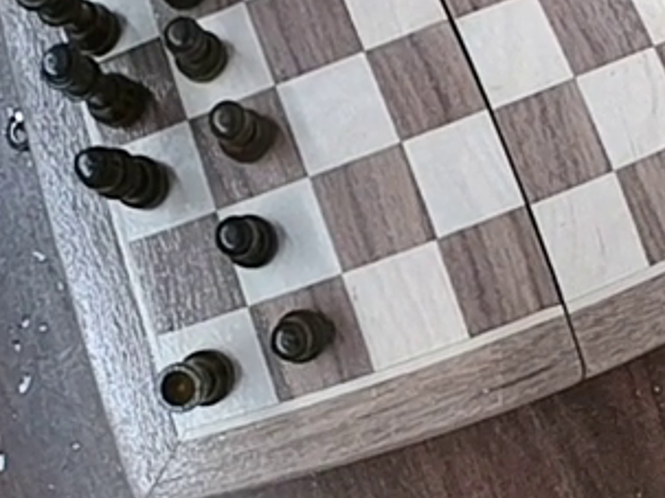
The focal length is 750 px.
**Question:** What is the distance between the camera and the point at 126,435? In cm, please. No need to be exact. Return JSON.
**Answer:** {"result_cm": 22}

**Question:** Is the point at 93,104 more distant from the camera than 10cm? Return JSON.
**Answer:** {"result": true}

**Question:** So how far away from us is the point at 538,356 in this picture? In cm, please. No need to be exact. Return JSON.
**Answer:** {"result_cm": 21}

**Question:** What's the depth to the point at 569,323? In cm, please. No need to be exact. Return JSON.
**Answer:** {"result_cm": 21}

